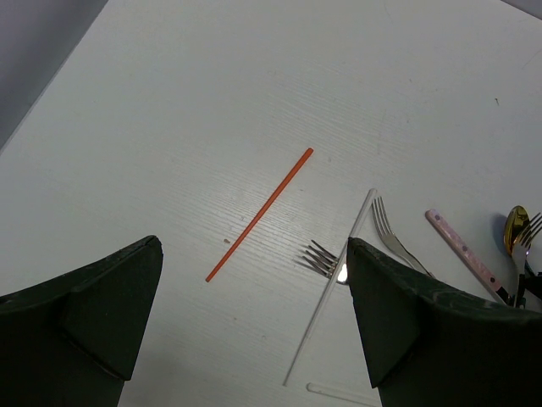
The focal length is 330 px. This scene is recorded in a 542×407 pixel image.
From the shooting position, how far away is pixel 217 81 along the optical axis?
39.1 cm

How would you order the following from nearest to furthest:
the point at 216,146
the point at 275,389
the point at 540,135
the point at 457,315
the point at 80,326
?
the point at 457,315
the point at 80,326
the point at 275,389
the point at 216,146
the point at 540,135

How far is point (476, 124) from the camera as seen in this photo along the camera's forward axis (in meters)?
0.429

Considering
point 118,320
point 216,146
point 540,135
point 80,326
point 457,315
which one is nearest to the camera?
point 457,315

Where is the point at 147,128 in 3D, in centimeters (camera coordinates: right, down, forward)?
(-12.9, -8.7, 36.7)

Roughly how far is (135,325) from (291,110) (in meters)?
0.327

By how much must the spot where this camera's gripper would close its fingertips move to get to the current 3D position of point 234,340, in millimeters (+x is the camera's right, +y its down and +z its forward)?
(-25, 117, 183)

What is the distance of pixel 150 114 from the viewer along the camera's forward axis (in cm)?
37.1

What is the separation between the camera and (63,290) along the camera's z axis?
0.084 m

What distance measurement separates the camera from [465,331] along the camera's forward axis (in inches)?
2.38

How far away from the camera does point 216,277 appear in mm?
343

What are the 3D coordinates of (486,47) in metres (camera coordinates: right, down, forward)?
(0.310, -0.222, 0.458)

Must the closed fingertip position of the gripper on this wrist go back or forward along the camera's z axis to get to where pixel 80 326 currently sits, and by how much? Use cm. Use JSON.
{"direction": "back", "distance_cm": 6.4}

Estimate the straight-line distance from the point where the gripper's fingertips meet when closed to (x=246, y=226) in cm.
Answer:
21.0

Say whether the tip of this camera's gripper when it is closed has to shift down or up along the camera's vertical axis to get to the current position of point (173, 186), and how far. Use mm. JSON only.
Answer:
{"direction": "up", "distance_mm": 39}

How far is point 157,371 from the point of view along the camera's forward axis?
0.316 m

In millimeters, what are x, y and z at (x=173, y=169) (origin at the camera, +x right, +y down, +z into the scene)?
(-99, -41, 361)

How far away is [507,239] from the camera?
0.384 meters

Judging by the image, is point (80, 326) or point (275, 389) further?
point (275, 389)

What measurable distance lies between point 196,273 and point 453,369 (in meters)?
0.298

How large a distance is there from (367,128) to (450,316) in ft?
1.217

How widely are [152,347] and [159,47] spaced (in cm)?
33.2

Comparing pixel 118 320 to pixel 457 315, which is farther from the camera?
pixel 118 320

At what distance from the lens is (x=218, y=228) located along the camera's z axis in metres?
0.354

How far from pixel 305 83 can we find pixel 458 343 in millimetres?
387

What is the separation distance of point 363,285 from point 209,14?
406mm
